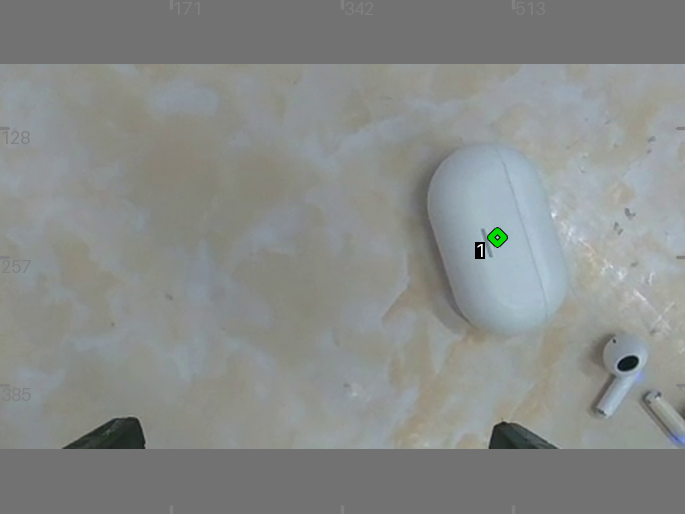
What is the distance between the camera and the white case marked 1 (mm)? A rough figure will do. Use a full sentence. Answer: As far as I can tell, the white case marked 1 is 221mm from the camera.
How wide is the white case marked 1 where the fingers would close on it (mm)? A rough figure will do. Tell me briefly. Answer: For the white case marked 1, the width is 39mm.
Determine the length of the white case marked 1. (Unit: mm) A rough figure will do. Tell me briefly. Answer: Lengthwise, the white case marked 1 comes in at around 66mm.
